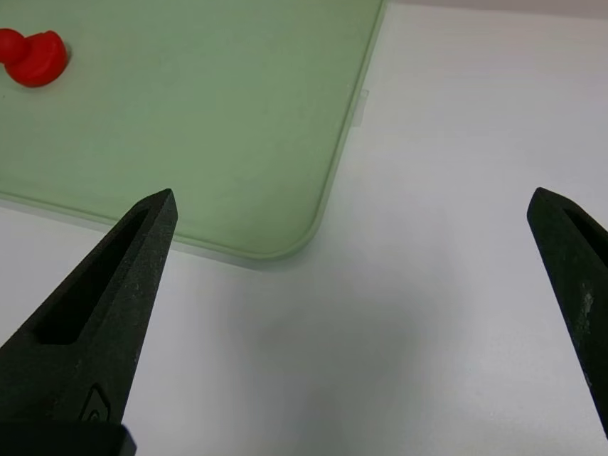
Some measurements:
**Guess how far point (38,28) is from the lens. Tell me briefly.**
The camera is separated from point (38,28) by 40.2 cm.

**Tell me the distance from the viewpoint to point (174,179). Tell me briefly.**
Along the camera's viewing axis, point (174,179) is 31.4 cm out.

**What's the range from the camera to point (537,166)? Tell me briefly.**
The estimated depth of point (537,166) from the camera is 27.5 cm.

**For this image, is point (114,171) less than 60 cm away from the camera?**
Yep

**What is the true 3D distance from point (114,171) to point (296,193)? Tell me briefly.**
The distance of point (114,171) from point (296,193) is about 13.3 cm.

